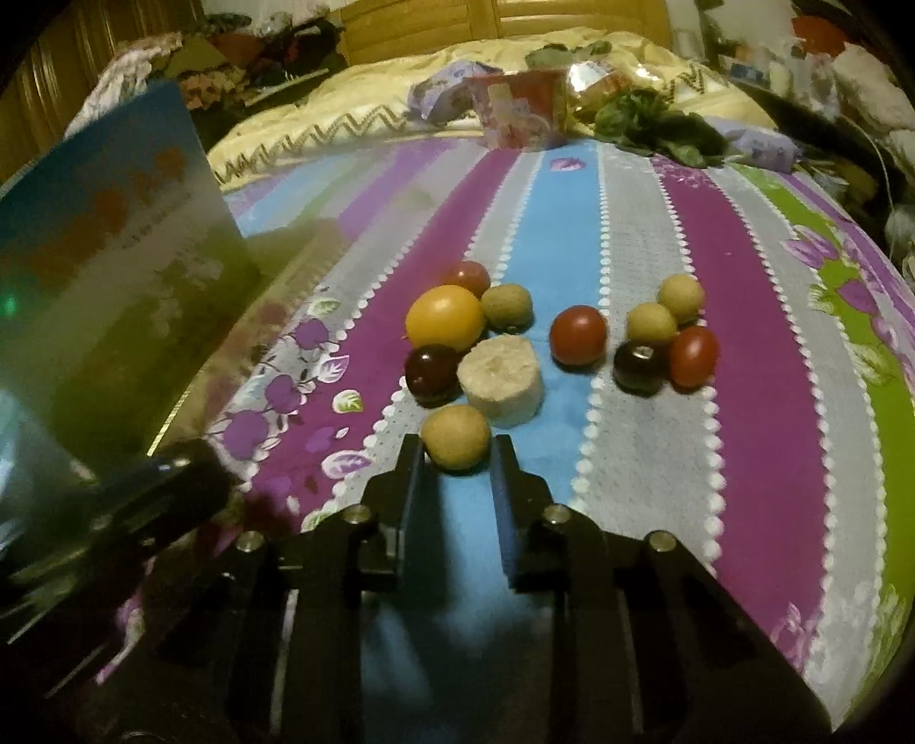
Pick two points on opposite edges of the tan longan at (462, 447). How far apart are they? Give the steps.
Physical size ≈ 2.6 cm
Edges: (443, 407), (473, 470)
Size in pixels = √((473 - 443)² + (470 - 407)²) = 70 px
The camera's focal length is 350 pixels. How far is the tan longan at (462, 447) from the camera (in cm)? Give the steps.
Depth = focal length · physical size / size in pixels = 350 · 2.6 / 70 = 13.0 cm
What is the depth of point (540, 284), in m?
0.19
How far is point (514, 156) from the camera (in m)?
0.34
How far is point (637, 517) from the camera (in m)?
0.10
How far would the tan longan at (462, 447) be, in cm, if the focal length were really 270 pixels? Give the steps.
Depth = focal length · physical size / size in pixels = 270 · 2.6 / 70 = 10.0 cm
